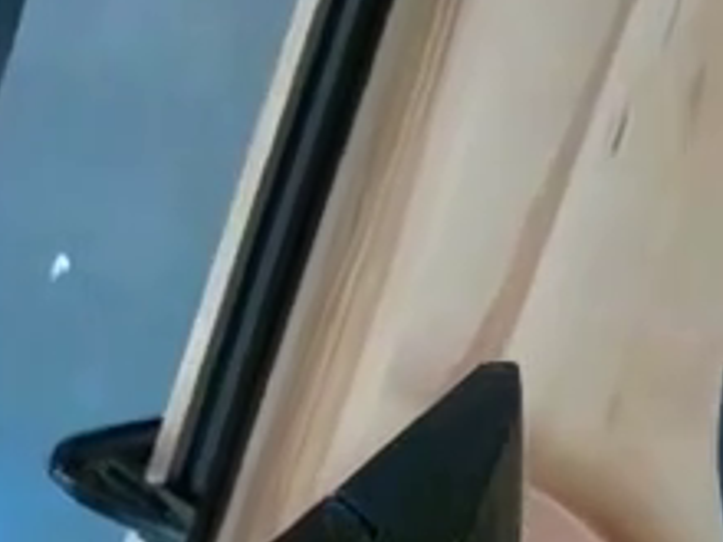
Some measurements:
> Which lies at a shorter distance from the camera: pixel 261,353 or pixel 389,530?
pixel 389,530
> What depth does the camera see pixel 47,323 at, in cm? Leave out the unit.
182.7
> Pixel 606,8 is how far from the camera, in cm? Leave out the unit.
36.7
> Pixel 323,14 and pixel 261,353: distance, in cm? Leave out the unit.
13.8
